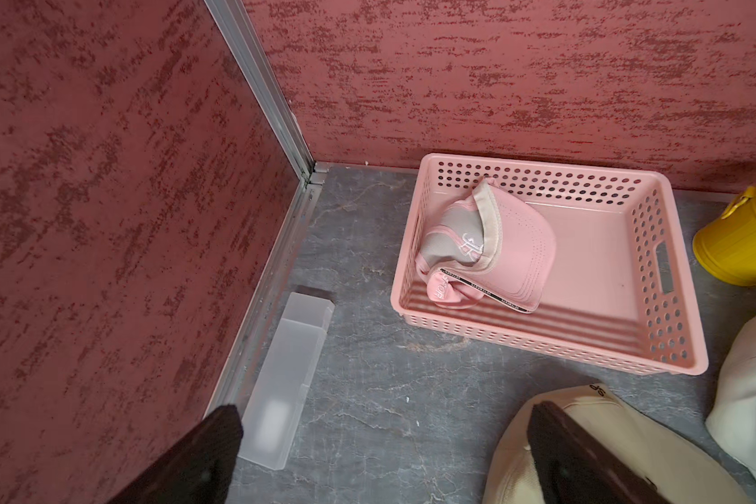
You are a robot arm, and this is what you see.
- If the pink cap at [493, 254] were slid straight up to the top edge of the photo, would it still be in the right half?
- Yes.
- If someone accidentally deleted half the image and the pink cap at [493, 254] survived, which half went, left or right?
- Left.
